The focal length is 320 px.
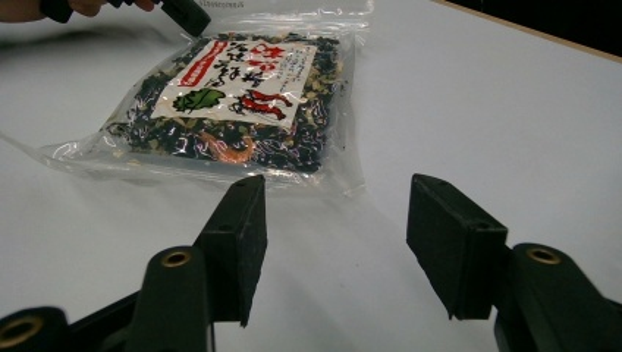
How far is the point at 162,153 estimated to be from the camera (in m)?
0.198

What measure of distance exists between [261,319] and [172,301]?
0.090 metres

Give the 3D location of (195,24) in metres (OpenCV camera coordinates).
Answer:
(-0.113, -0.149, 0.312)

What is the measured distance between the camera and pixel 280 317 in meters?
0.137

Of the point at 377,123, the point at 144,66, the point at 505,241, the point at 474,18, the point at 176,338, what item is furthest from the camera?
the point at 474,18

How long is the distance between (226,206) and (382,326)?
9.3cm

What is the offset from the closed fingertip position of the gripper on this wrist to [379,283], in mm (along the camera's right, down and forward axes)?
(23, 44, 35)

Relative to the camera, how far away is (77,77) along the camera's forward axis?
10.88 inches

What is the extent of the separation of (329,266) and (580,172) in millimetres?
175

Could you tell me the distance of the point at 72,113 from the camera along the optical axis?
0.239m

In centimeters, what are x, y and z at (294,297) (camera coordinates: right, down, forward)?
(-0.7, 5.5, 14.3)

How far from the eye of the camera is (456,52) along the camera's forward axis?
0.318 meters

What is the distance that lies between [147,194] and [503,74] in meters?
0.307

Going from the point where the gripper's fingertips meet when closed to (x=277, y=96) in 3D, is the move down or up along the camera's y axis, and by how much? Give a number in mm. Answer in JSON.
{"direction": "up", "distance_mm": 63}

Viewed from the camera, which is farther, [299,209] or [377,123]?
[377,123]

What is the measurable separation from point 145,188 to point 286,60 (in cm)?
14.9

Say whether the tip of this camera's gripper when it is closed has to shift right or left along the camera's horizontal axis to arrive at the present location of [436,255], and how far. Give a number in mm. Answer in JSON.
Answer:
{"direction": "right", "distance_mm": 25}

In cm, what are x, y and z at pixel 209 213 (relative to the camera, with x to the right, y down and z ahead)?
(-5.6, 2.1, 17.6)

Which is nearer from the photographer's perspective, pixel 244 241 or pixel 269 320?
pixel 244 241

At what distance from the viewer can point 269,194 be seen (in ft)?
0.606

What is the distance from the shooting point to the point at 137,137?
0.206m

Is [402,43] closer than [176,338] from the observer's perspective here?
No

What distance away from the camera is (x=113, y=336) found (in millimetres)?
62

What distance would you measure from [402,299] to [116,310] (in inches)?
4.58

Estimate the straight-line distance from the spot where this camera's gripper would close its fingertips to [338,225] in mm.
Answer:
62

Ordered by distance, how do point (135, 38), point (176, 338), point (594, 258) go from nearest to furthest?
point (176, 338), point (594, 258), point (135, 38)

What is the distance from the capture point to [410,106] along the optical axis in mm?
250
